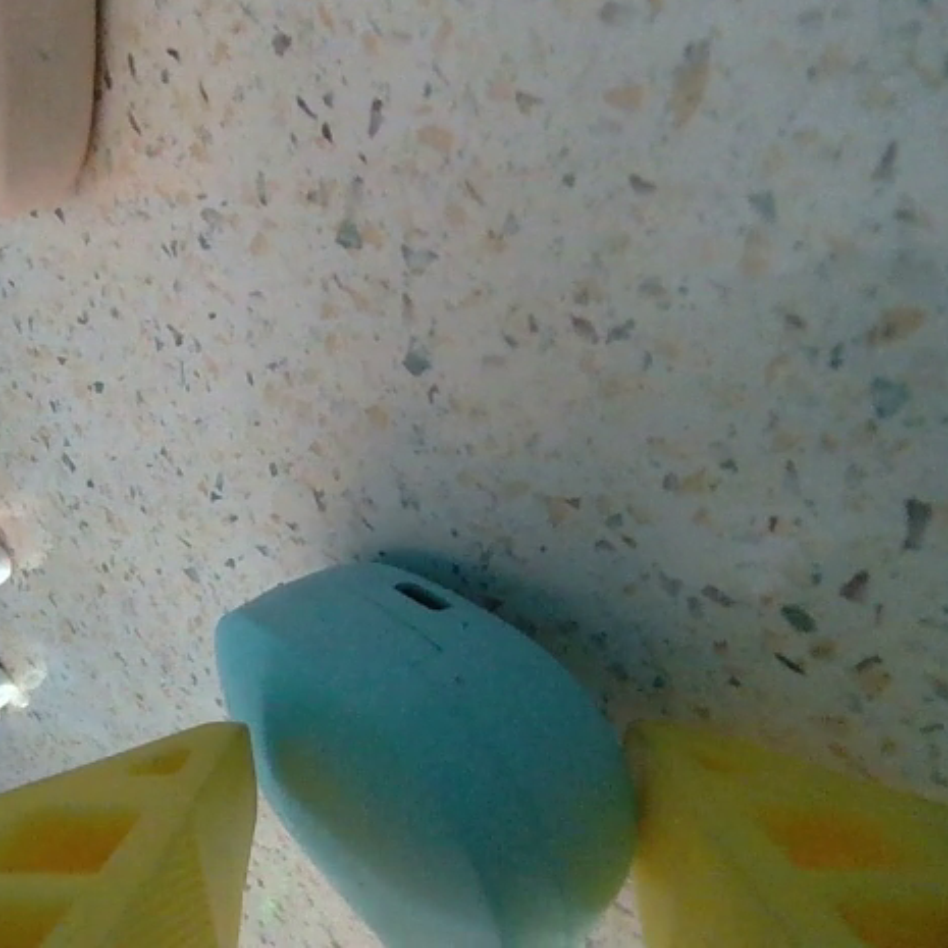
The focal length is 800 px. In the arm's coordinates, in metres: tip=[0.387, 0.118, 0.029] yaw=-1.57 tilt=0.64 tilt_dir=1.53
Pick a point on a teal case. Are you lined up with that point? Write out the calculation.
Teal case: pixel (402, 714)
Spot straight below the gripper: (436, 763)
Gap right in the picture ≈ 0.003 m
Gap up in the picture ≈ 0.015 m
Picture right, in the arm's axes = (cos(yaw), sin(yaw)) = (cos(-1.57), sin(-1.57)) = (0.001, -1.000)
Picture up, in the arm's axes = (-sin(yaw), cos(yaw)) = (1.000, 0.001)
Move = gap right × picture right + gap up × picture up = 0.003 × (0.001, -1.000) + 0.015 × (1.000, 0.001) = (0.015, -0.003) m
Goal = tip + move = (0.387, 0.118) + (0.015, -0.003) = (0.402, 0.115) m
Length of the move = √(0.015² + (-0.003)²) = 0.015 m
Lined up (within 0.02 m)? 0.015 < 0.02, so yes
